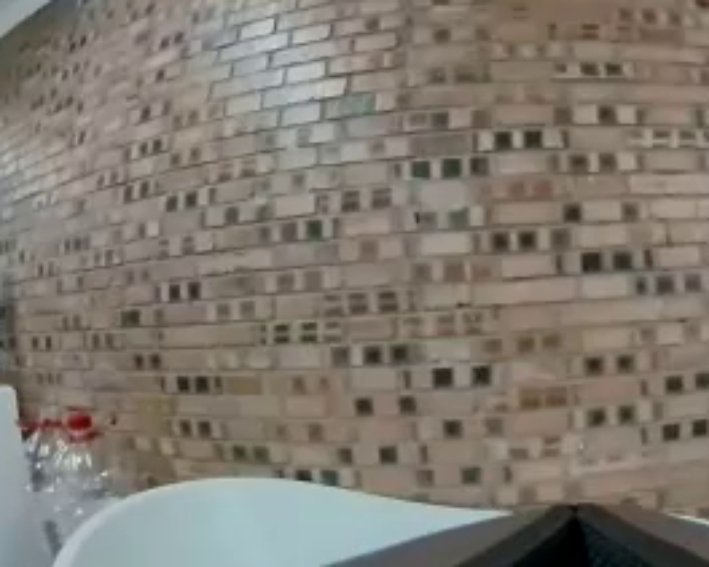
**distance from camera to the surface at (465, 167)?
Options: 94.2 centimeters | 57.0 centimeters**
94.2 centimeters

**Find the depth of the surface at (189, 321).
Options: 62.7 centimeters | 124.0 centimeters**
124.0 centimeters

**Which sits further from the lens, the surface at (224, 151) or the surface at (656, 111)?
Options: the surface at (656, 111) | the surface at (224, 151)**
the surface at (224, 151)

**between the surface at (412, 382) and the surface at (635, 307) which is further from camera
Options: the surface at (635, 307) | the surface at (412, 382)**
the surface at (412, 382)

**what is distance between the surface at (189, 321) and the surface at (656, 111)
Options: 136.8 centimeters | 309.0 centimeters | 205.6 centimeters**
136.8 centimeters

